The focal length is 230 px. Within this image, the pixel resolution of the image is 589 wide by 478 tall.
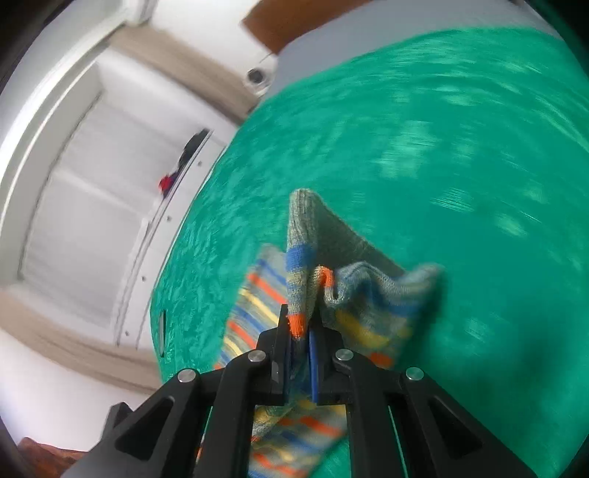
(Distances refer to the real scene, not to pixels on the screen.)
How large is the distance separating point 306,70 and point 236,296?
101.8cm

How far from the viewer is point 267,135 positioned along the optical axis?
68.2 centimetres

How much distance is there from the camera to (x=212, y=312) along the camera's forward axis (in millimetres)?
432

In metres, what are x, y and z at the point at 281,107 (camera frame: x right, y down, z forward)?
(-0.059, -0.555, 0.742)

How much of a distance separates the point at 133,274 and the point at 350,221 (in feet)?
7.79

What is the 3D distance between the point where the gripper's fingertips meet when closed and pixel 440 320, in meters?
0.13

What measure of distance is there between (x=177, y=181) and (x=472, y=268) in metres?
2.21

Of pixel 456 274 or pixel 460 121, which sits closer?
pixel 456 274

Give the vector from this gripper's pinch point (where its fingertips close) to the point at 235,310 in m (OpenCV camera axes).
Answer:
(-0.103, 0.061, 0.230)

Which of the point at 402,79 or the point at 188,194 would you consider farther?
the point at 188,194

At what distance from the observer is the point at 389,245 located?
0.23 m

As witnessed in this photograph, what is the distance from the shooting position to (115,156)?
1780mm

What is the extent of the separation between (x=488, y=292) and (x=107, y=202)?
9.561ft

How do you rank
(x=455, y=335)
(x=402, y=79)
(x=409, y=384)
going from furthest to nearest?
(x=402, y=79)
(x=455, y=335)
(x=409, y=384)

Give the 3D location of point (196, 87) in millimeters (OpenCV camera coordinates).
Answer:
(-948, -1550, 1560)

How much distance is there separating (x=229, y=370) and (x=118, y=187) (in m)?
2.81

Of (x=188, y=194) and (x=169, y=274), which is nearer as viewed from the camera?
(x=169, y=274)

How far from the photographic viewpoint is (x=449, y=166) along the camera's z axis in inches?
8.14

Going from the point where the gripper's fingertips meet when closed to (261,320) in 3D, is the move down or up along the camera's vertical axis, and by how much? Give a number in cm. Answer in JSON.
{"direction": "down", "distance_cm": 6.0}

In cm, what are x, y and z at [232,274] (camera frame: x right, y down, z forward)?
(-12.9, 4.4, 43.7)

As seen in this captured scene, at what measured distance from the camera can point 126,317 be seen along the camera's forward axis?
5.434 feet

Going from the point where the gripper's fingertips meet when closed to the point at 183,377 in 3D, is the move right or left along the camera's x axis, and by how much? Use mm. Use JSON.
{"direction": "left", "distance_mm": 42}

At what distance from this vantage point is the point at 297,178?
41.9cm

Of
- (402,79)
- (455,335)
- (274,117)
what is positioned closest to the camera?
(455,335)

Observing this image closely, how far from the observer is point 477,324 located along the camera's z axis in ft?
0.44

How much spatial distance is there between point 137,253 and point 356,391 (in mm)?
2726

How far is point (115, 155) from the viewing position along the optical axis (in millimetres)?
1772
